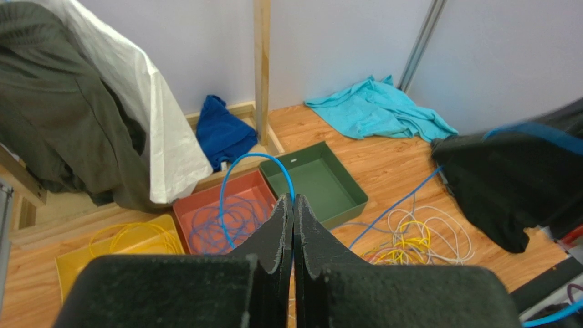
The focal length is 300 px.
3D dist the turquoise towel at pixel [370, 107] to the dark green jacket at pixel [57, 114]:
0.767 metres.
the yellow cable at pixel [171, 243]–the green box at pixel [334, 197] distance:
0.380 metres.
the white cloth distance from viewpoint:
0.469 metres.
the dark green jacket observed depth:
0.406 metres.
